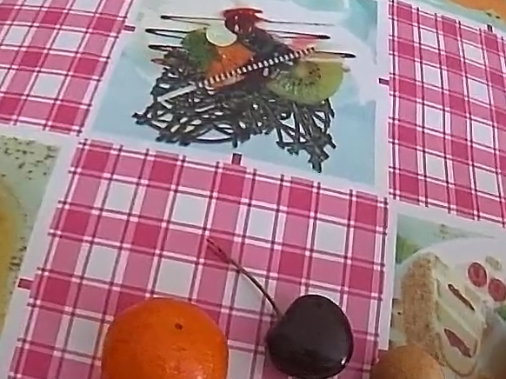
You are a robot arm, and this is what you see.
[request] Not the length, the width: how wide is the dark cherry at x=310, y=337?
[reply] 2.5 cm
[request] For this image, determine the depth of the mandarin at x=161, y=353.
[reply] 14.4 cm
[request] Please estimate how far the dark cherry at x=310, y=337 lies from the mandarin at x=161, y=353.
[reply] 4.7 cm
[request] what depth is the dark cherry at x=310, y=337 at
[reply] 16.2 cm
